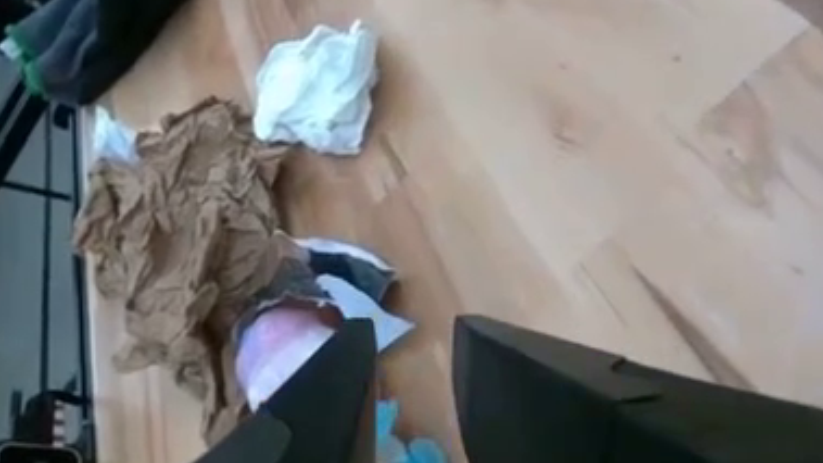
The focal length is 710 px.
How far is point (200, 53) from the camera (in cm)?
44.2
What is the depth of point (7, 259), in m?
3.448
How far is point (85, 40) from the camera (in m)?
0.535
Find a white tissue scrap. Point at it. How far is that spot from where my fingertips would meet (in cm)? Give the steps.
Where the fingertips would meet: at (414, 342), depth ≈ 10.9 cm
White tissue scrap: at (315, 77), depth ≈ 29.7 cm
Ahead = object depth − fingertip depth = 29.7 − 10.9 = 18.8 cm
Right of the fingertips ≈ -2.3 cm
Down from the fingertips ≈ -8.0 cm
Total distance = √(ahead² + right² + down²) = √(18.8² + (-2.3)² + (-8.0)²) = 20.6 cm
